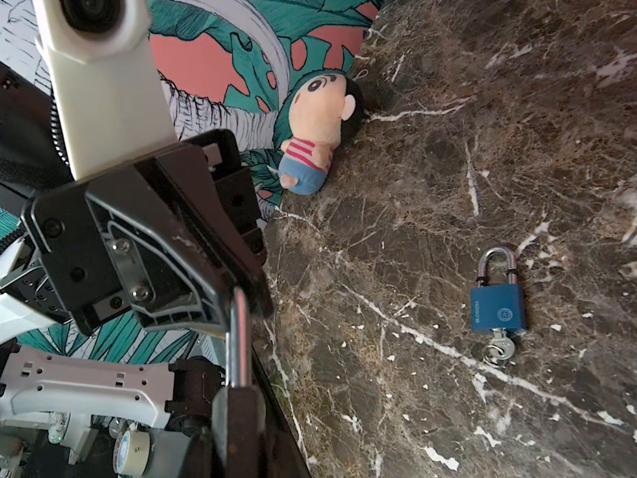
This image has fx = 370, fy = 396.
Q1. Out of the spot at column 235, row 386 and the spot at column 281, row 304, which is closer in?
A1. Looks like the spot at column 235, row 386.

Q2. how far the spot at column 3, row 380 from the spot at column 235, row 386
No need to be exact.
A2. Approximately 43 cm.

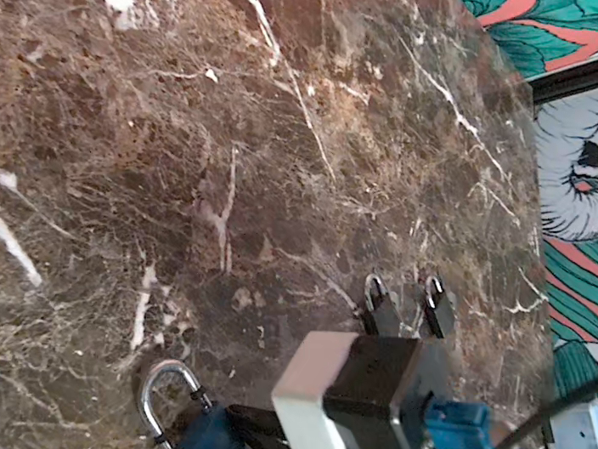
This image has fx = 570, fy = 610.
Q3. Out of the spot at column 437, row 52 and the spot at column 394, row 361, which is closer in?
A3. Looks like the spot at column 394, row 361.

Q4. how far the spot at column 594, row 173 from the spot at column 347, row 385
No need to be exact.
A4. Approximately 84 cm.

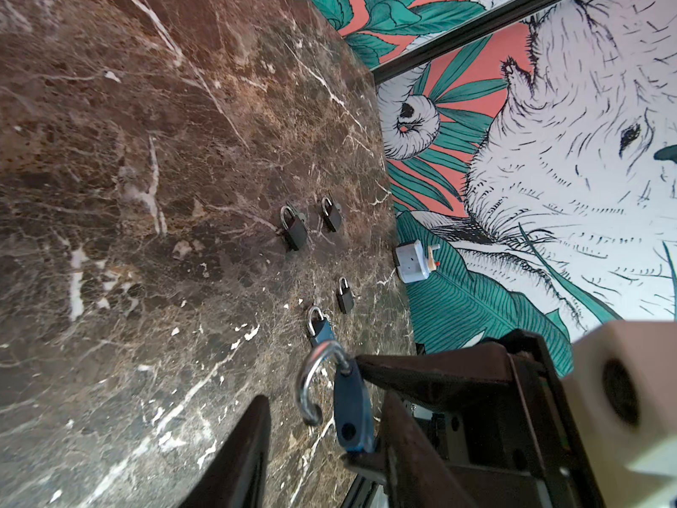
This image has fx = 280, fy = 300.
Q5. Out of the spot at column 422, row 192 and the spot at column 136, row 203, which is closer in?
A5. Looks like the spot at column 136, row 203.

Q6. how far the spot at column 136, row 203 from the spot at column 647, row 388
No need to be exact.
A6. Approximately 26 cm.

